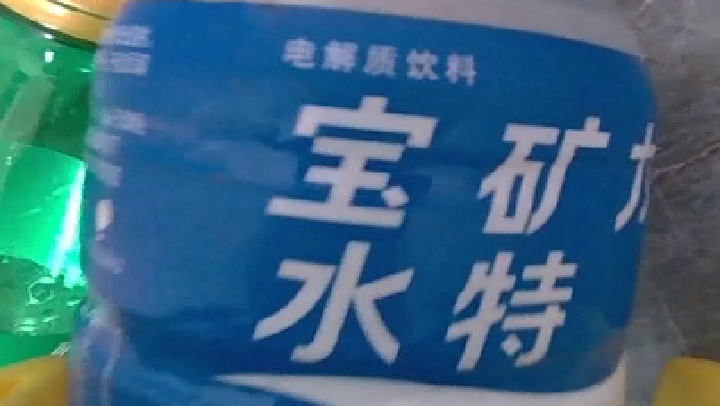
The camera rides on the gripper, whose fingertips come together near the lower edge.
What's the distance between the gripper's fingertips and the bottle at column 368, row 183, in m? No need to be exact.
0.04
